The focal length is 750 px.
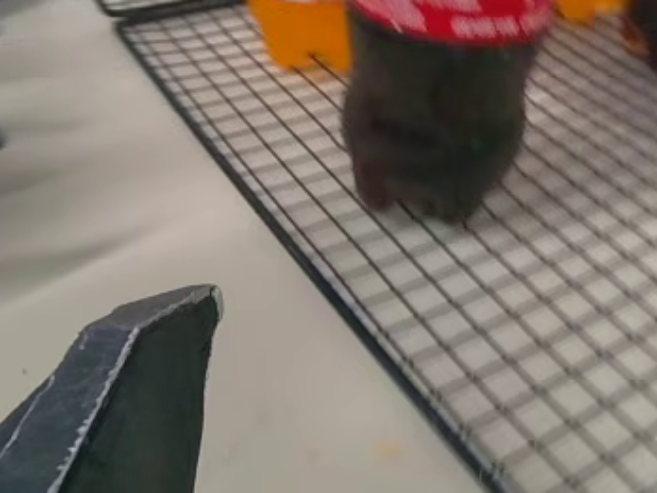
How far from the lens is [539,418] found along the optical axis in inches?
7.95

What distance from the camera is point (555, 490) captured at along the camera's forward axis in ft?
0.607

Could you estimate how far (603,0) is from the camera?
1.241ft

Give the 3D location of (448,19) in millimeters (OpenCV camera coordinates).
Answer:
(34, -64, 207)

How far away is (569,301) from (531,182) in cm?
6.3

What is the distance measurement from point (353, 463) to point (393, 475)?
0.010m

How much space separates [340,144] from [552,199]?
0.086 m

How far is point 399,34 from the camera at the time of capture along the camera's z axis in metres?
0.216

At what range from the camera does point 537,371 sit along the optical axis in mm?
214

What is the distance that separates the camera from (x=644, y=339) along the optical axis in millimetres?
222

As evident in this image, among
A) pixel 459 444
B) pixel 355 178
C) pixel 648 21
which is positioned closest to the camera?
pixel 459 444

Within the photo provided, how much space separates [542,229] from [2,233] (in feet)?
0.599

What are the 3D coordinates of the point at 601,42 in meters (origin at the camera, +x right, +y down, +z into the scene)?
(0.139, -0.104, 0.368)

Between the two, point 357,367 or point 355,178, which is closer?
point 357,367

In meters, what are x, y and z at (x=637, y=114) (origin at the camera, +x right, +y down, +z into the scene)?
(0.136, -0.058, 0.317)

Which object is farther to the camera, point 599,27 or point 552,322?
point 599,27

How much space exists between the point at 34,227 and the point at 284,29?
5.35 inches

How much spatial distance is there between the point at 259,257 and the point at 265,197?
0.104ft

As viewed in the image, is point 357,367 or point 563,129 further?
point 563,129

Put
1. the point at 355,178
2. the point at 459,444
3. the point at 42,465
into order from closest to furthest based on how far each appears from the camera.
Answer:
the point at 42,465
the point at 459,444
the point at 355,178

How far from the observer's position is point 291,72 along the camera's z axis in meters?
0.343

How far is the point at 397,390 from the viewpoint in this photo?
210 millimetres

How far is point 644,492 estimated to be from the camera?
184 millimetres
